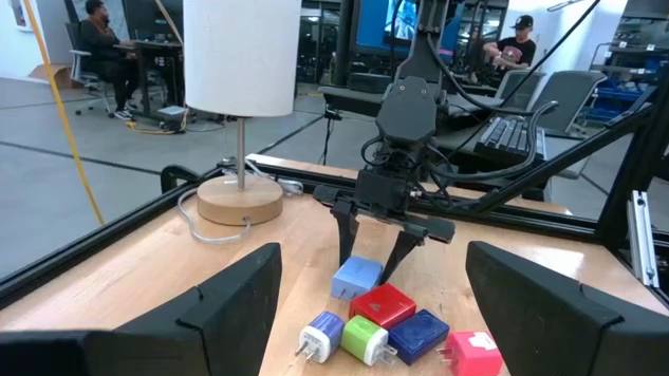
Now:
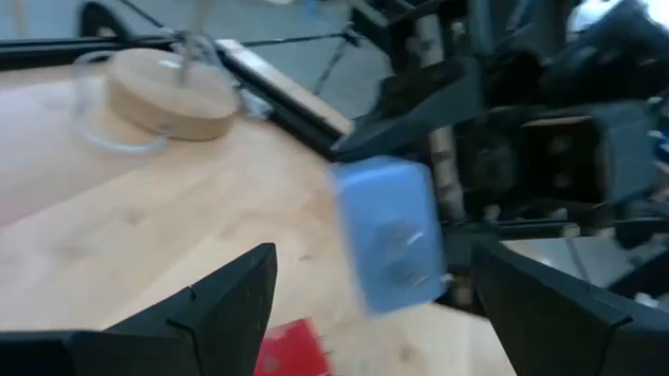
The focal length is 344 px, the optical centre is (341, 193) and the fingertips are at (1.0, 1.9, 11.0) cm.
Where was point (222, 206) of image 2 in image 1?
[302, 250]
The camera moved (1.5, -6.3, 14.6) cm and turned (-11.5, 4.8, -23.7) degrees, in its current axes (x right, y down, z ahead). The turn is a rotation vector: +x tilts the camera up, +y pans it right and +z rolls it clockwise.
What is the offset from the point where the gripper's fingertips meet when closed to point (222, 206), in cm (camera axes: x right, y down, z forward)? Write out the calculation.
In image 1: (302, 250)
Lens distortion: small
Corrected for the turn = (302, 250) rotated by (11.5, -4.8, 23.7) degrees = (268, 156)
Shift in y = 156 − 206 = -50 px
Pixels from centre = 156 − 193 = -37 px
Depth = (focal length × move down − pixels from centre × move ahead) ÷ shift = (344 × (-6.3) − (-37) × 14.6) ÷ (-50) = (-2167.2 − (-540.2)) ÷ (-50) = -1627 ÷ (-50) = 32.5 cm
Right of the camera = (x − centre x) × depth ÷ focal length = (222 − 341) × 32.5 ÷ 344 = -11.2 cm
Down from the camera = (y − centre y) × depth ÷ focal length = (206 − 193) × 32.5 ÷ 344 = 1.2 cm
From the fingertips = (right, down, depth) − fingertips = (-11.2, 1.2, 32.5) − (1.0, 1.9, 11.0) = (-12.2, -0.7, 21.5) cm
Is that point where the fingertips would close? no
